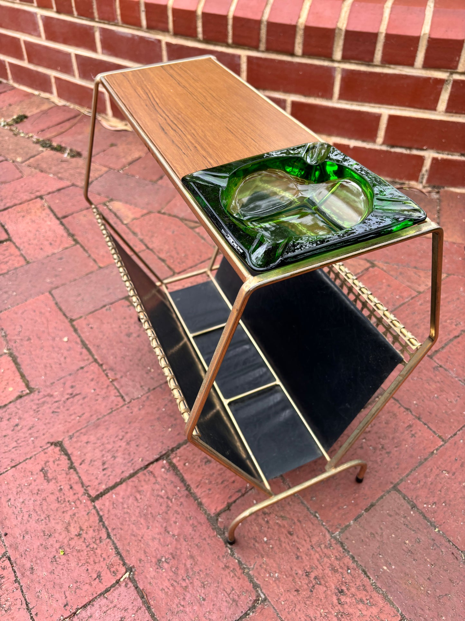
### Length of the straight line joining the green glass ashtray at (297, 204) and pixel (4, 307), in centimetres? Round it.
64 cm.

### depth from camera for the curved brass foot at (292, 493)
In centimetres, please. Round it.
76 cm.

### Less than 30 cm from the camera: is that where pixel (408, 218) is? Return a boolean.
False

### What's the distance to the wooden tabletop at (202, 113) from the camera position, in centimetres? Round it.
68 cm.

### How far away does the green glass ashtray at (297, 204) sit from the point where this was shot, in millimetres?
586 mm.

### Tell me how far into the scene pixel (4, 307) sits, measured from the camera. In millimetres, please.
1047 mm.

